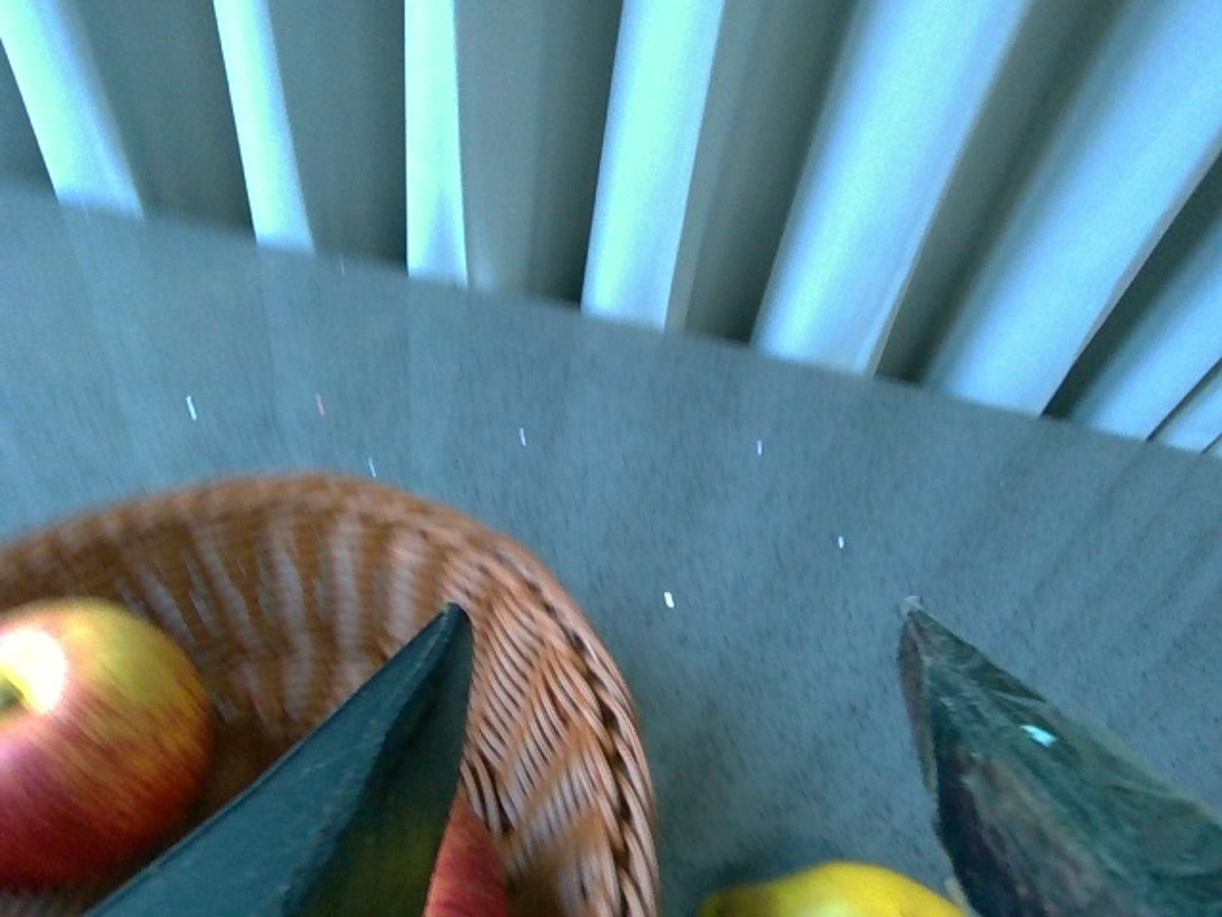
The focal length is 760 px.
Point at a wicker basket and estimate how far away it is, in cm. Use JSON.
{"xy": [291, 583], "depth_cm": 28.0}
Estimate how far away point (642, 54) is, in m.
0.426
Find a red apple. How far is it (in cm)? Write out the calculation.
Pixel: (104, 698)
Edges: (105, 602), (105, 872)
Size in pixels = 872 - 602 = 270 px
Physical size ~ 7.2 cm
Depth = focal length * physical size / size in pixels = 760 * 7.2 / 270 = 20.3 cm
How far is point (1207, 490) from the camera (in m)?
0.530
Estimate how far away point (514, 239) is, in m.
0.519
